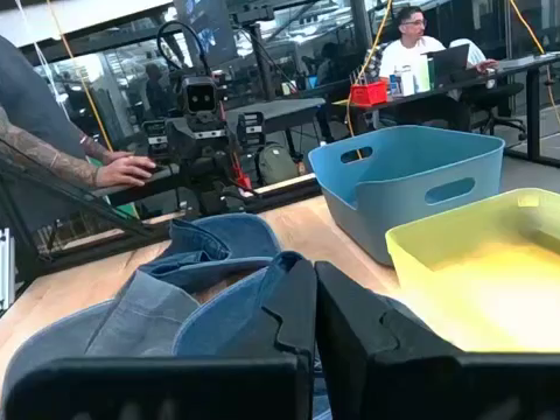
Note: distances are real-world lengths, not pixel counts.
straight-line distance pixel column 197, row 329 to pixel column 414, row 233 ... 0.254 m.
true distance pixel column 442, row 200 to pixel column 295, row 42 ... 3.866 m.
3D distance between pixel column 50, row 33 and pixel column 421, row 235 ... 4.104 m.
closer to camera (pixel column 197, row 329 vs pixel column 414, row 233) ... Pixel column 197, row 329.
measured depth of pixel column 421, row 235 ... 0.427 m.
